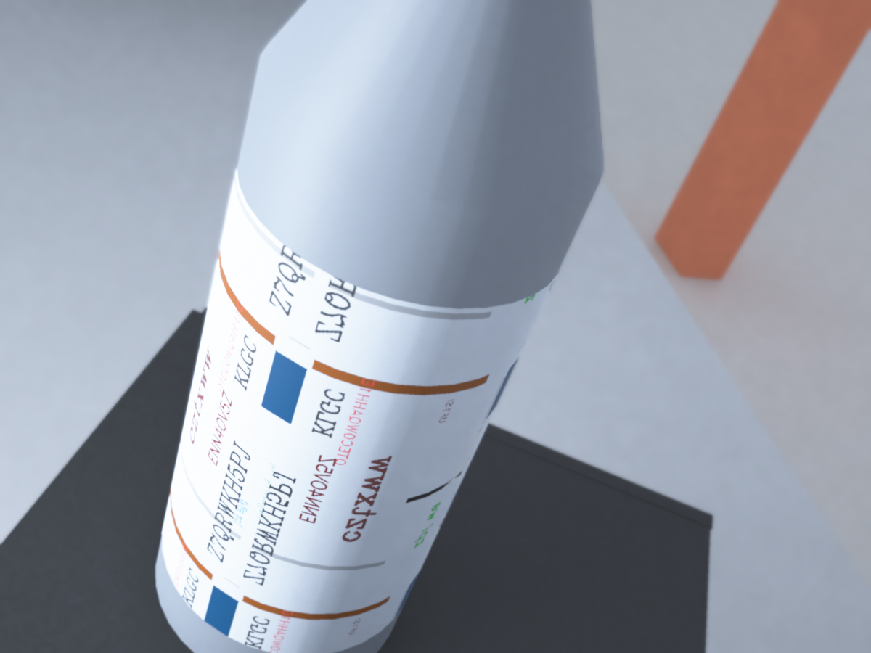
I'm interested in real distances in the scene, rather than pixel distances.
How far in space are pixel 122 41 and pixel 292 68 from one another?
3.544 feet

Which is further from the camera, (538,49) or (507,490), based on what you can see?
(507,490)

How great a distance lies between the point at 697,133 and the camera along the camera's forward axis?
3101mm

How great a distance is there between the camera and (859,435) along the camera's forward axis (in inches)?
83.62

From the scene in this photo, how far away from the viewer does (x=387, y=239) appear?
17.4cm

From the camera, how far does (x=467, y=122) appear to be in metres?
0.166

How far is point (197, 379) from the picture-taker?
227 millimetres

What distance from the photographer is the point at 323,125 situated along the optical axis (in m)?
0.170

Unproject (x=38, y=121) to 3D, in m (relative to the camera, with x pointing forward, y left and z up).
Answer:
(0.993, 0.388, 0.201)

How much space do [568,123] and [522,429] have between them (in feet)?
2.275

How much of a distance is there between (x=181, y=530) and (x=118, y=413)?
3.15 inches

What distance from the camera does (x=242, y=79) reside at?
1.180m

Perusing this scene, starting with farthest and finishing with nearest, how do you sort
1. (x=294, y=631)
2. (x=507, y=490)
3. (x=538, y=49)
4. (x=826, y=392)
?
(x=826, y=392) > (x=507, y=490) > (x=294, y=631) > (x=538, y=49)

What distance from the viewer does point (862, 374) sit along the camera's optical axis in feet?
7.599

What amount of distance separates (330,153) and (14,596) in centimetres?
15.9

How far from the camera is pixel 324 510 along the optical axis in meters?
0.217

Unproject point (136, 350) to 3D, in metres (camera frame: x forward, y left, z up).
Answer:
(0.794, 0.234, -0.018)

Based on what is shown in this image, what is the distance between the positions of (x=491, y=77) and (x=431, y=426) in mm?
74

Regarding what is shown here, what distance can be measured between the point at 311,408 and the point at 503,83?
0.244 ft

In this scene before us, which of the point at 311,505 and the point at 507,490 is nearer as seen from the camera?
the point at 311,505

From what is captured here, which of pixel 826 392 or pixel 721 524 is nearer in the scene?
pixel 721 524

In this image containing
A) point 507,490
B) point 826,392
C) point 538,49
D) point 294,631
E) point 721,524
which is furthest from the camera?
point 826,392

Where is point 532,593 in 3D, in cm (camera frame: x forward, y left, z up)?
(30.7, -2.9, -8.1)
